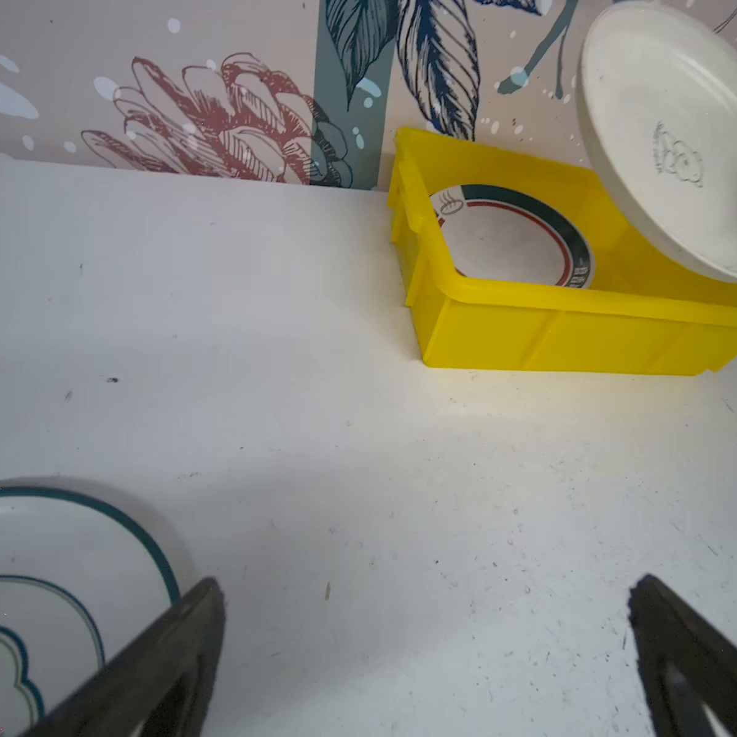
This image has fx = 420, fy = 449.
The cream plate at (688,131) should sit in the middle of the final image. Trimming is not allowed, only adding canvas: which side, right or left? -> right
If a hand at the photo's centre retreats from the yellow plastic bin at (655,318), does it go left or right? -> left
